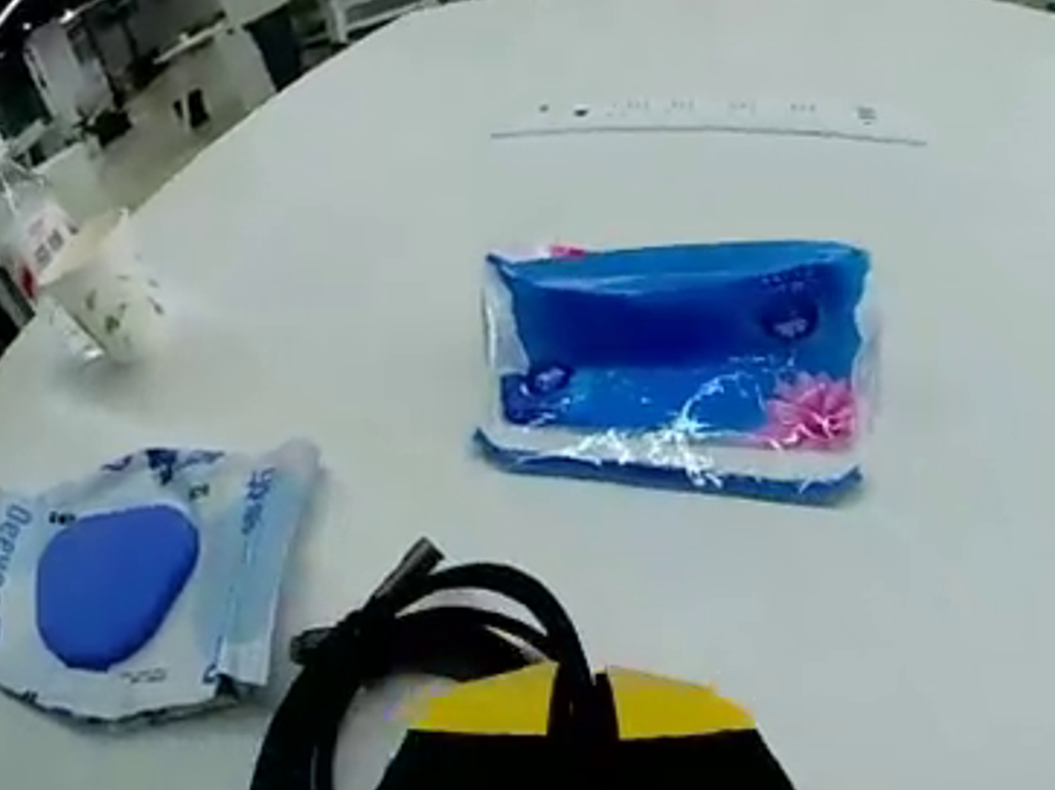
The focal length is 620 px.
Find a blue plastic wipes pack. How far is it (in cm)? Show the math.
Position in the image: (701, 367)
Edges: (489, 359), (875, 374)
Apparent span = √((875 - 489)² + (374 - 359)²) = 386 px
Physical span ≈ 12.9 cm
Depth = focal length · physical span / apparent span = 620 · 12.9 / 386 = 20.7 cm
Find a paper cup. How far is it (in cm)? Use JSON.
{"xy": [94, 274], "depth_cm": 25.2}
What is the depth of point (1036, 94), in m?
0.351
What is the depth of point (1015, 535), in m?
0.149
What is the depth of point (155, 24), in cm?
344.1
